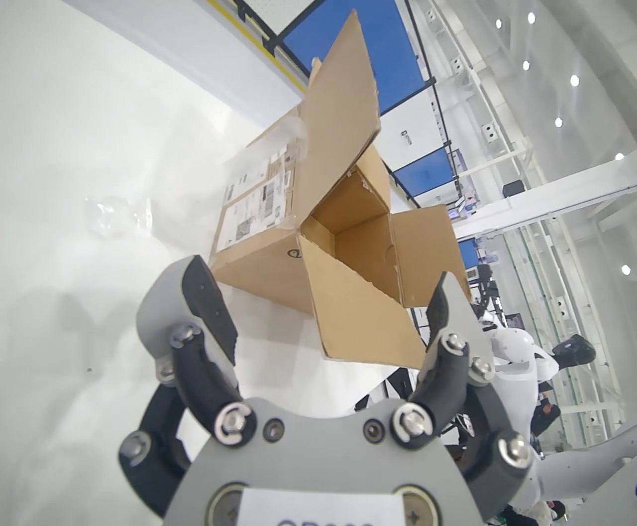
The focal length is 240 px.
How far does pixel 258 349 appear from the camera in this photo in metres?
0.34

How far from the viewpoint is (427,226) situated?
500 mm

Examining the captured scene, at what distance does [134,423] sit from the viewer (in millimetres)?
209

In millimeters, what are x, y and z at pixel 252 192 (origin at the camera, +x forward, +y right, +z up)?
(312, -96, 94)

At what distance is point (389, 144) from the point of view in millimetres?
3581

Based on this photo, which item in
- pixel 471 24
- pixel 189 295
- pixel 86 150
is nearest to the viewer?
pixel 189 295

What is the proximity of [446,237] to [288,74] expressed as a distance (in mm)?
2546

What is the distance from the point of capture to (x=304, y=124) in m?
0.28

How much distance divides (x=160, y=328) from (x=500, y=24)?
771.2 centimetres

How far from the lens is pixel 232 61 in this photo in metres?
1.58

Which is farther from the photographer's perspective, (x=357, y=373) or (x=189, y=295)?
(x=357, y=373)

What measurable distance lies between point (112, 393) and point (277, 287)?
0.20m

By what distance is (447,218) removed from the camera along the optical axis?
0.49 meters

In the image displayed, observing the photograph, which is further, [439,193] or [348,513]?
[439,193]

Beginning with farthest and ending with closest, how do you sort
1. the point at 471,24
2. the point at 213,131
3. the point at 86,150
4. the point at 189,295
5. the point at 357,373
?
the point at 471,24 → the point at 357,373 → the point at 213,131 → the point at 86,150 → the point at 189,295

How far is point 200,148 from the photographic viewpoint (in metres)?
0.36

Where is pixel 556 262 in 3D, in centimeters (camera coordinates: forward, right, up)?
(522.5, 537.6, 1.7)

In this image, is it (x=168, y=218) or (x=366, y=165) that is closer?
(x=168, y=218)

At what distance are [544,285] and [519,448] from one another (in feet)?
24.23

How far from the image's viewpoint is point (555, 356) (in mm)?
1526

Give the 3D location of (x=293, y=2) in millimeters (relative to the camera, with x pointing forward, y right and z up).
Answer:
(1775, -258, 2106)

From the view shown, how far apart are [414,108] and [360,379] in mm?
3500

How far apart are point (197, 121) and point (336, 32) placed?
2.53 m
